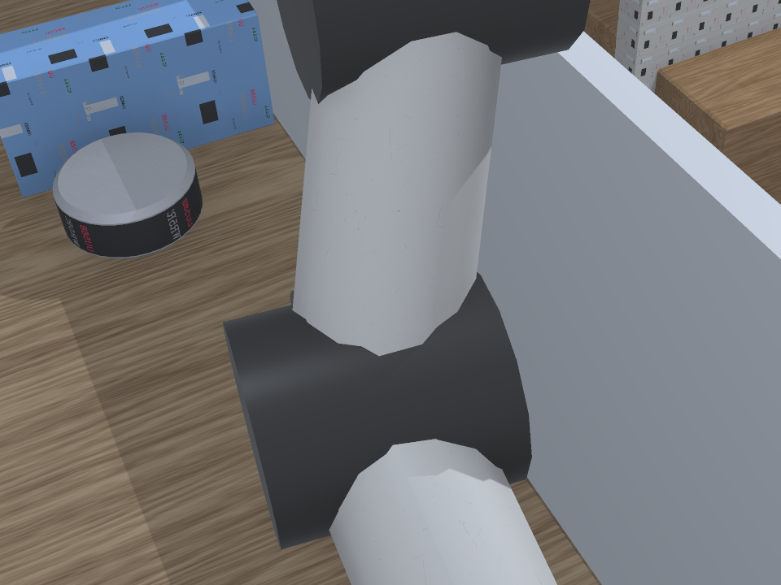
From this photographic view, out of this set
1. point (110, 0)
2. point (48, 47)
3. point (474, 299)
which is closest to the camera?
point (474, 299)

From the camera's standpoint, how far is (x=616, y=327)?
589 mm

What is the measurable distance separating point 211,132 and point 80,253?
0.125 m

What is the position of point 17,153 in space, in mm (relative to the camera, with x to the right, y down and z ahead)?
(-229, -86, 711)

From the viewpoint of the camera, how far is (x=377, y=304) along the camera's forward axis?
0.894ft

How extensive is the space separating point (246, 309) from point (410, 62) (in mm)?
405

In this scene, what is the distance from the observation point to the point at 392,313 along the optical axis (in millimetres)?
273

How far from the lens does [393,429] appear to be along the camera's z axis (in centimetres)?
27.2

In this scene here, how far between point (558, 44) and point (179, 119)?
1.628 ft

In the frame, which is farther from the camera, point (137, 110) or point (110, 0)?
point (110, 0)

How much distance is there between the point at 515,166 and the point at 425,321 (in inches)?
14.65

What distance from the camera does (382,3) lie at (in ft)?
0.829

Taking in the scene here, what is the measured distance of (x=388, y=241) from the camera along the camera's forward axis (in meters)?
0.269

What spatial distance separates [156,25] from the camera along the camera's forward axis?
71.2 centimetres

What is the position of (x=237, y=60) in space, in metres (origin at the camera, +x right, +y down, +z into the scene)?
(-0.096, -0.146, 0.731)

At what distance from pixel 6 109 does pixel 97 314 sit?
14.0cm

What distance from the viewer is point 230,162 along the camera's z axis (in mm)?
748

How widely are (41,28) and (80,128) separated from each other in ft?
0.217

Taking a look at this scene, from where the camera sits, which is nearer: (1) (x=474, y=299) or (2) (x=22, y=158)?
(1) (x=474, y=299)

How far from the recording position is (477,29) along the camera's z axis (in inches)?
10.40

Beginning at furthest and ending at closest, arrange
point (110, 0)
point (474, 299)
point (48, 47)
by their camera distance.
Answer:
point (110, 0) > point (48, 47) > point (474, 299)

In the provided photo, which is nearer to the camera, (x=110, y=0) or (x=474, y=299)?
(x=474, y=299)

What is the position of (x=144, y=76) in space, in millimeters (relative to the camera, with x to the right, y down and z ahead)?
(-151, -133, 712)
